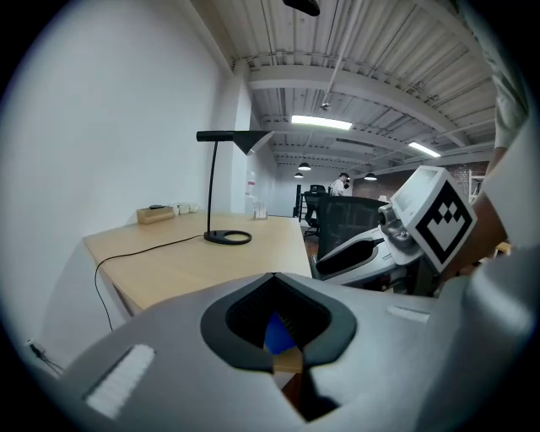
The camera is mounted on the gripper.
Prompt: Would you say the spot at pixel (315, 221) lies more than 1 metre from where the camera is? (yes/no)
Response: Yes

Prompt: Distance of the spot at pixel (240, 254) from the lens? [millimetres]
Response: 421

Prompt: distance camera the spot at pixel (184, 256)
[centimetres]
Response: 36.0

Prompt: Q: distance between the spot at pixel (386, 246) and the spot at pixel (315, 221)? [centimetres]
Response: 247.5

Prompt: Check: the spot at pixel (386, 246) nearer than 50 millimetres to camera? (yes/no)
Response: No

